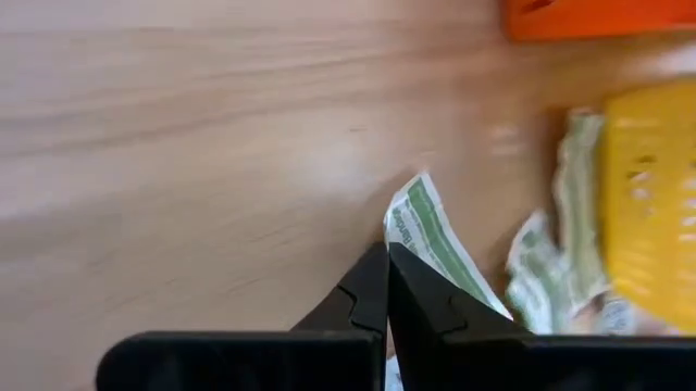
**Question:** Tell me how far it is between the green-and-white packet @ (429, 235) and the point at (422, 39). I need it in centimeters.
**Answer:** About 6.0 cm

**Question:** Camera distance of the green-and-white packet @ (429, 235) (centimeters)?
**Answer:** About 11.4 cm

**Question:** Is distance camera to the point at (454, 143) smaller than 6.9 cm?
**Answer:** No

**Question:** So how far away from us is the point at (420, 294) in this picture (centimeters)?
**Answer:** About 6.9 cm

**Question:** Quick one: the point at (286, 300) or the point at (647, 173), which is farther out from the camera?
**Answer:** The point at (647, 173)

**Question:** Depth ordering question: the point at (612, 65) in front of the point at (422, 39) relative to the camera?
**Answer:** No

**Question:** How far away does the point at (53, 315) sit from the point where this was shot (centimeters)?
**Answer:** About 7.6 cm

